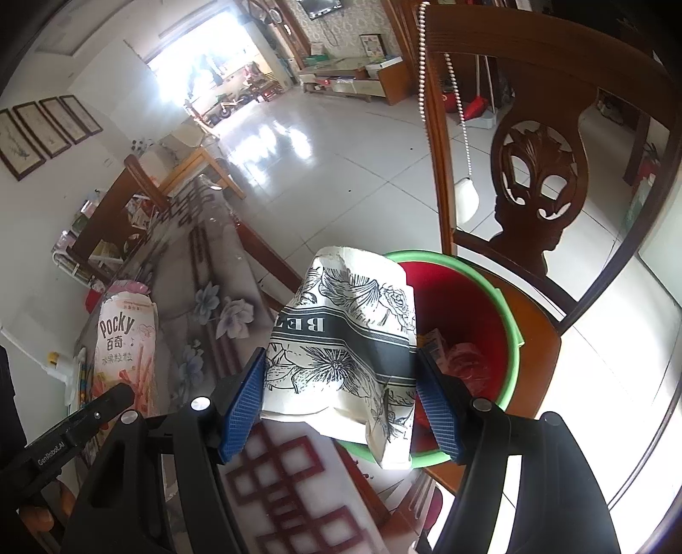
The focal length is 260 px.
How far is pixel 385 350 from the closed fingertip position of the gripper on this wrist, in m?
0.043

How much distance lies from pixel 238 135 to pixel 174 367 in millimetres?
3806

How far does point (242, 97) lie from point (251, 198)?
3793 millimetres

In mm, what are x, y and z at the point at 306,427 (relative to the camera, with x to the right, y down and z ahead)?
(-30, 122, 204)

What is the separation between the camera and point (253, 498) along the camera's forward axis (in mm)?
167

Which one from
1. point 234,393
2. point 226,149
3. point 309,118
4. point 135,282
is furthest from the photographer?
point 226,149

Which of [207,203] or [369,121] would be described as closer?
[207,203]

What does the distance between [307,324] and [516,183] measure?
1.314ft

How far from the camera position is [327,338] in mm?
94

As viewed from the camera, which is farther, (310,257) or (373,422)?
(310,257)

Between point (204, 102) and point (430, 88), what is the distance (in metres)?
5.401

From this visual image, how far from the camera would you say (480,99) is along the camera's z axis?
4.061 ft

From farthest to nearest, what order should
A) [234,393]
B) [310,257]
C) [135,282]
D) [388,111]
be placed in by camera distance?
1. [388,111]
2. [310,257]
3. [135,282]
4. [234,393]

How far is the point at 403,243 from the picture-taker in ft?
3.789

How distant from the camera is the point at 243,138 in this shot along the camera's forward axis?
113.96 inches

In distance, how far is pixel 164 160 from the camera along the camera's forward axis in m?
2.218

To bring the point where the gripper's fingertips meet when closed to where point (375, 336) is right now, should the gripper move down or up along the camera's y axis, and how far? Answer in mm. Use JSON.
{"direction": "up", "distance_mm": 19}

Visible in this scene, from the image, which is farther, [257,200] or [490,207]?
[257,200]

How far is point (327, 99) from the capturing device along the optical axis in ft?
8.318

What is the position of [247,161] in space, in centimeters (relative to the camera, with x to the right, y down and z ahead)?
(-97.1, -130.7, 238.1)

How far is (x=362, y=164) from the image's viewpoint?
1.568 metres

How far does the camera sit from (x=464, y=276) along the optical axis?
0.938 feet

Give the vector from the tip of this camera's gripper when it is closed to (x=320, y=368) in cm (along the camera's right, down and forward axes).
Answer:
(-0.8, -0.8, -4.1)

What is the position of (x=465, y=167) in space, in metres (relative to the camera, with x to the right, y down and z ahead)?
(0.695, -0.669, 1.238)

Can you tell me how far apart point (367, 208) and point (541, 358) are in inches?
44.85

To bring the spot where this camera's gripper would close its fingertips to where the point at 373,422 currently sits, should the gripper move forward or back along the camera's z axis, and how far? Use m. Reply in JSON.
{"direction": "back", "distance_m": 0.036}

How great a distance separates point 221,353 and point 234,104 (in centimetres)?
556.7
